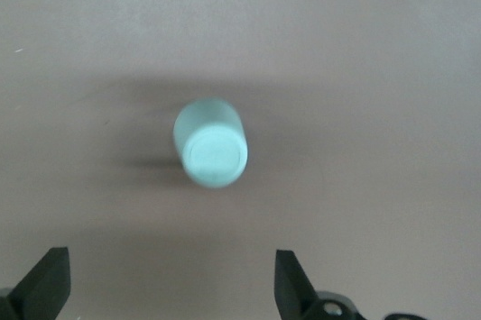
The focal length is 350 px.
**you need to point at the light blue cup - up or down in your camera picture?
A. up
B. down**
A. up

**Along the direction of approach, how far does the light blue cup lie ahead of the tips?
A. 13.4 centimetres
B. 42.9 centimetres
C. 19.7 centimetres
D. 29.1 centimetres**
A. 13.4 centimetres

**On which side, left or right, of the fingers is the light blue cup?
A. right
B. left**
A. right

